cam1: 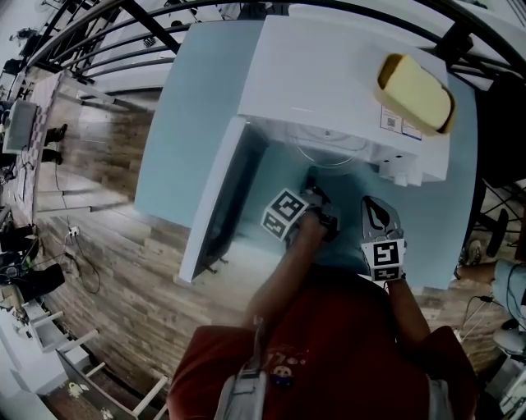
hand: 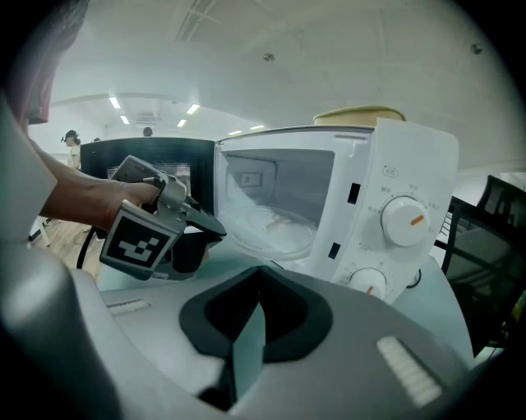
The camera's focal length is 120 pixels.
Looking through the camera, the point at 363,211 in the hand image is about one hundred five millimetres away.
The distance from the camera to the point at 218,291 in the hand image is sixty-four millimetres.
